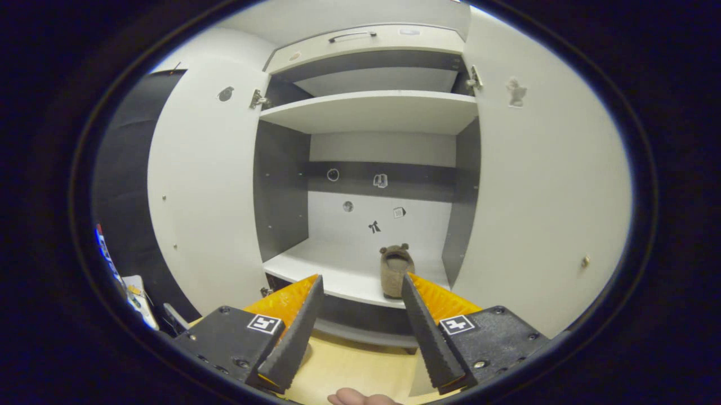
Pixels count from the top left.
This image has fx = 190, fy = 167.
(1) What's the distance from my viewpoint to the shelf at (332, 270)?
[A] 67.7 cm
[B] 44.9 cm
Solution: [B]
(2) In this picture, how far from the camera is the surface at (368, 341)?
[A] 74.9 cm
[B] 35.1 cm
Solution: [B]
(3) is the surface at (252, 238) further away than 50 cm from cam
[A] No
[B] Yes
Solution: [A]
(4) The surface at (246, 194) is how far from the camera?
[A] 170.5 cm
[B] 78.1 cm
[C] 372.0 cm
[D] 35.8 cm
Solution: [D]
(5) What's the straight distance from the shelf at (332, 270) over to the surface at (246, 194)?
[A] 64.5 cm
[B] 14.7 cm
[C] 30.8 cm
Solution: [C]
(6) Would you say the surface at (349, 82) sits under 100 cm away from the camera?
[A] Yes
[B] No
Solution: [A]
